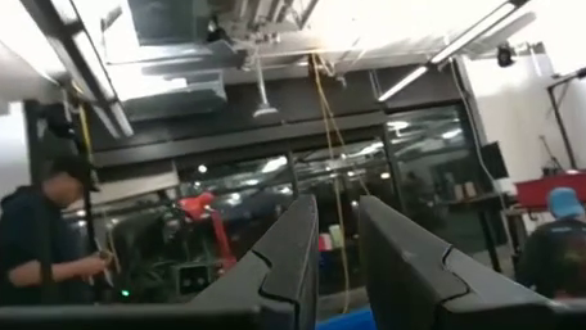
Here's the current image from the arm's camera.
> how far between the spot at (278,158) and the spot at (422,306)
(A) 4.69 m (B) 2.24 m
(A)
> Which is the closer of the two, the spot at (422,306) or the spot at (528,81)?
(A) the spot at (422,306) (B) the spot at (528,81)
(A)
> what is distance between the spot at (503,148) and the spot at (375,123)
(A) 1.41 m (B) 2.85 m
(A)
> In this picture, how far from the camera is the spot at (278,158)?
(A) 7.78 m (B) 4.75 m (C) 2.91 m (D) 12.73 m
(B)
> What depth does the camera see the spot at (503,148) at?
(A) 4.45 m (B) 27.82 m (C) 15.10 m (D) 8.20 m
(A)
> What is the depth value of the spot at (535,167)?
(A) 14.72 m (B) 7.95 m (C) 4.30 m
(C)
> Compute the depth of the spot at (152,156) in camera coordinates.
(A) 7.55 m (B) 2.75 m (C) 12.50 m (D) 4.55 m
(D)
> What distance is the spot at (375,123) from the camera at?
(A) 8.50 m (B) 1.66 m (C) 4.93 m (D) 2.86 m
(C)
